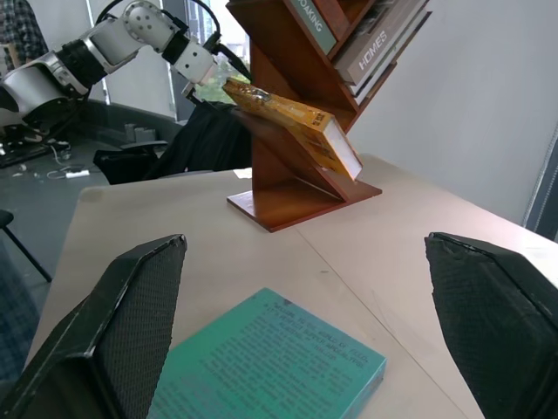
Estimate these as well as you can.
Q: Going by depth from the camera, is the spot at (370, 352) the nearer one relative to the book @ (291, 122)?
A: Yes.
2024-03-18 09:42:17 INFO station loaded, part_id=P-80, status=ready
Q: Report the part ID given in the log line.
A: P-80
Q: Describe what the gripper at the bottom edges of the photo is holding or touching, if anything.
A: The gripper's black fingers are open and don't appear to be holding anything.
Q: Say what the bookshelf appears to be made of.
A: The bookshelf appears to be made of reddish-brown wood.
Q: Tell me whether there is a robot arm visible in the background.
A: Yes, a white and black robot arm is visible at the upper left.
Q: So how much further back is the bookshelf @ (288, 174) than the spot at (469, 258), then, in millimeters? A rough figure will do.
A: 679 mm.
